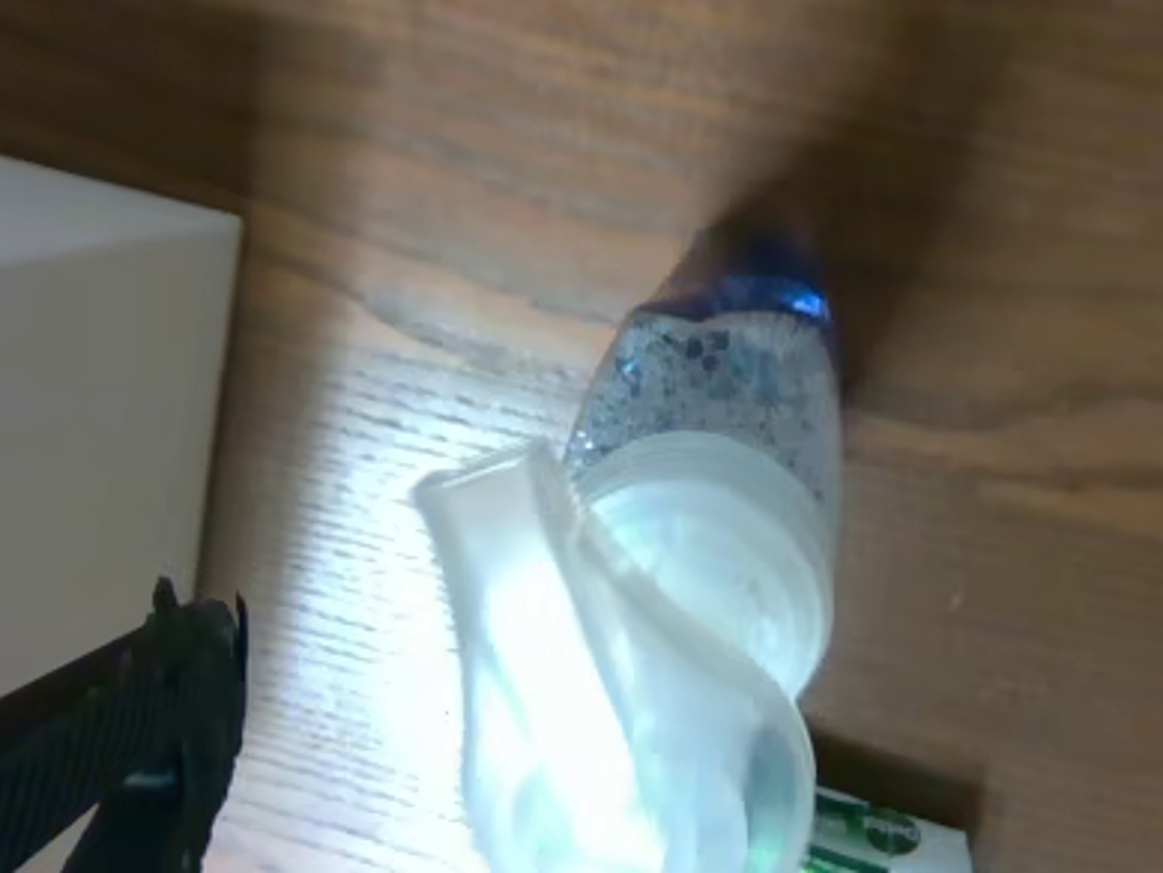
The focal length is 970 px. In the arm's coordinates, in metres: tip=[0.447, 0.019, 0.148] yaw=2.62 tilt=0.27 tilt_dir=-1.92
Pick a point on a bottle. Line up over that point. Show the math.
Bottle: at (686, 494)
Where the gripper would land: (718, 686)
Offset right in the picture ≈ -0.007 m
Offset up in the picture ≈ 0.006 m
Picture right, in the arm's axes = (cos(yaw), sin(yaw)) = (cos(2.62), sin(2.62)) = (-0.867, 0.498)
Picture up, in the arm's axes = (-sin(yaw), cos(yaw)) = (-0.498, -0.867)
Move = offset right × picture right + offset up × picture up = -0.007 × (-0.867, 0.498) + 0.006 × (-0.498, -0.867) = (0.003, -0.009) m
Target = tip + move = (0.447, 0.019) + (0.003, -0.009) = (0.450, 0.010) m
Distance to move = √(0.003² + (-0.009)²) = 0.009 m
Lined up before moving (within 0.02 m)? 0.009 < 0.02, so yes
